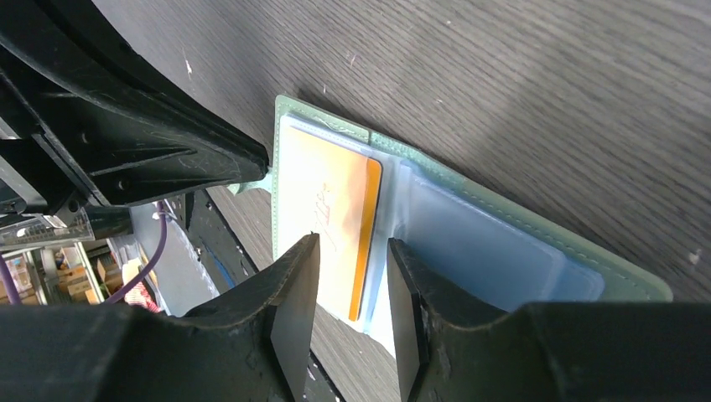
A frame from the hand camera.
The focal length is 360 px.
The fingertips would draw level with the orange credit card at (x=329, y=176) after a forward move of 1.1 in.
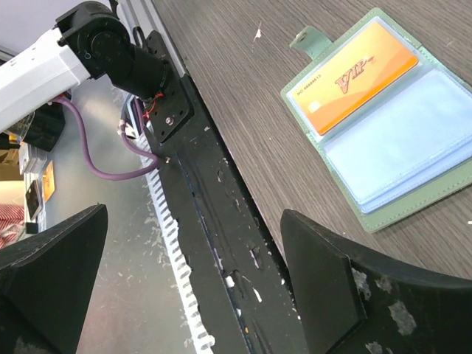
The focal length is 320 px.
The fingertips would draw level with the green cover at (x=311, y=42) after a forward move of 7.6 in.
